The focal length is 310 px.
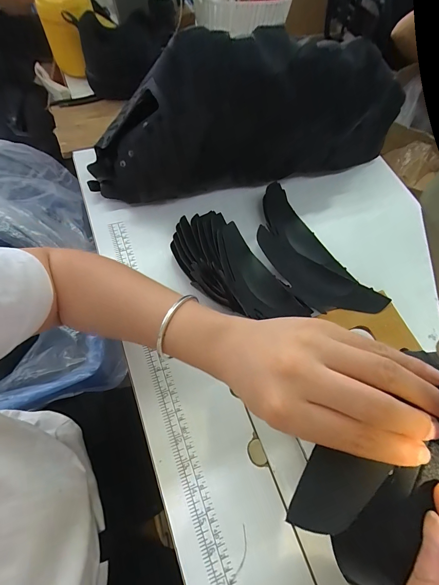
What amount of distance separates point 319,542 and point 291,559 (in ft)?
0.10

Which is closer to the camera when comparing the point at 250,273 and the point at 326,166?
the point at 250,273

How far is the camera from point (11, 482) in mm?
215

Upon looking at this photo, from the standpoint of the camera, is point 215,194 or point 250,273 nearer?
point 250,273

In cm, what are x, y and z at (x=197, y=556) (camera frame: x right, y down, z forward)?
(-2.1, 24.8, 29.0)

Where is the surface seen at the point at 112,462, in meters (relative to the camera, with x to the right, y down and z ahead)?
(-0.165, 0.263, 0.477)

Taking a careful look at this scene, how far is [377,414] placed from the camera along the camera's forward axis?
0.15 m

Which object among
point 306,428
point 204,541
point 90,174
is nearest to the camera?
point 306,428

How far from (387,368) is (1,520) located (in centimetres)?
26.1

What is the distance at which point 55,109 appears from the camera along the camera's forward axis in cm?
57.6

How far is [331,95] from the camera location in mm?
399

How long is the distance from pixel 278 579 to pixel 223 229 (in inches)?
14.79

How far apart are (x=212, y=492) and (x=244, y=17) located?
32.22 inches

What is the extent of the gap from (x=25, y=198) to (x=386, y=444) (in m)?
0.72

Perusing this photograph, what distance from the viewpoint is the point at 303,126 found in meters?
0.41

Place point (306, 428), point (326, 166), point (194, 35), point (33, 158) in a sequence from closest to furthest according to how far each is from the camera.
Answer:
point (306, 428) → point (194, 35) → point (326, 166) → point (33, 158)

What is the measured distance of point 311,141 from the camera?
436mm

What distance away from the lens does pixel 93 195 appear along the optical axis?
1.489 feet

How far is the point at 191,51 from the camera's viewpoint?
34.3cm

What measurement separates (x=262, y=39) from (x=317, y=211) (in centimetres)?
24.4

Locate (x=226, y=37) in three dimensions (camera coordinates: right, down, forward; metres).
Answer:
(0.008, -0.282, 0.340)

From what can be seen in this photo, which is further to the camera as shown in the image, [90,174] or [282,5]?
[282,5]

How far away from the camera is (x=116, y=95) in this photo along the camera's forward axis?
1.832 feet
